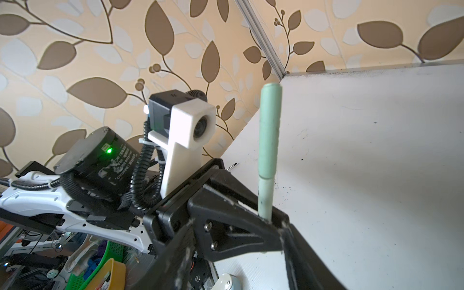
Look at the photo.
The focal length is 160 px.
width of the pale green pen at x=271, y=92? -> 1.2 centimeters
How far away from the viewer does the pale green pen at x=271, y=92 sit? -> 9.0 centimeters
